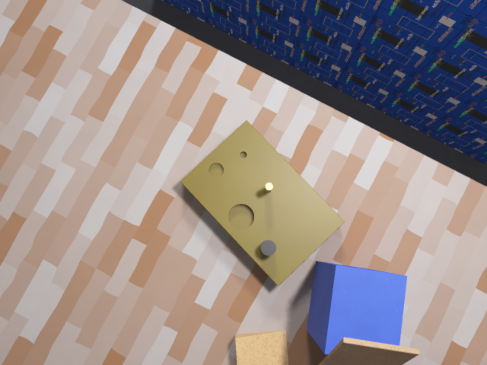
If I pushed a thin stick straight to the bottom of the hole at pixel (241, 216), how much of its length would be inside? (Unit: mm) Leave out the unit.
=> 9
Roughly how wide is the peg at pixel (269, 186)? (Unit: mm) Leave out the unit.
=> 10
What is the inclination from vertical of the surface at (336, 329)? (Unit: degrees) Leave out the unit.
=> 90
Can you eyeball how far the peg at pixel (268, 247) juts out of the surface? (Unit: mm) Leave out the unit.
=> 22
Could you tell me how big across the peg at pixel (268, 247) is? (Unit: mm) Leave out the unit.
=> 20
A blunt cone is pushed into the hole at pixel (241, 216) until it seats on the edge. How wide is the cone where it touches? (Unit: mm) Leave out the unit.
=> 35
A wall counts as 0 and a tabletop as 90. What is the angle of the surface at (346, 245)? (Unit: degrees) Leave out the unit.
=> 90
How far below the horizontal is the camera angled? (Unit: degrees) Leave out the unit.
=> 83
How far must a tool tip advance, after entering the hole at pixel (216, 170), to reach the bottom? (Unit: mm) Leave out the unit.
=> 5
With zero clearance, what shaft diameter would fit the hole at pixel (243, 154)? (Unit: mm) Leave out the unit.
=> 9
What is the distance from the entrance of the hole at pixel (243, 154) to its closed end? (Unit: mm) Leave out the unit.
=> 8
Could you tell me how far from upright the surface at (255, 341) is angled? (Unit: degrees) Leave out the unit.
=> 66
